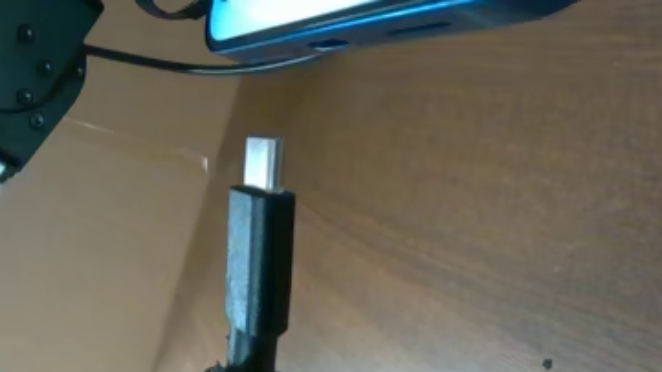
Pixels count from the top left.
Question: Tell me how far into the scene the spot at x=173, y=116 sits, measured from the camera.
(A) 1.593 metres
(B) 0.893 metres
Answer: (B)

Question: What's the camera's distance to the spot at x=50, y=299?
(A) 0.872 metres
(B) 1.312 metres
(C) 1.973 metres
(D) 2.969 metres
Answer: (A)

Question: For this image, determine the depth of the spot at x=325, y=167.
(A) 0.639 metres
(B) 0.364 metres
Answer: (A)

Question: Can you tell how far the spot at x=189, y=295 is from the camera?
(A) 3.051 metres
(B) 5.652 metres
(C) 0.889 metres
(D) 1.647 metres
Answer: (C)

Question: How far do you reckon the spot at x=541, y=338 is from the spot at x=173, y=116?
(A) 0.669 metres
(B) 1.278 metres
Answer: (A)

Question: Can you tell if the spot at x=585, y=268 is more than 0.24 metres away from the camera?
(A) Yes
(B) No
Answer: (A)

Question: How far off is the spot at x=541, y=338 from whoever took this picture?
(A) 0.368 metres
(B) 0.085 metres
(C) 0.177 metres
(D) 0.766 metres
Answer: (A)

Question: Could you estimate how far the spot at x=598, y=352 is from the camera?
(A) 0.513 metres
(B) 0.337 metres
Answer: (B)

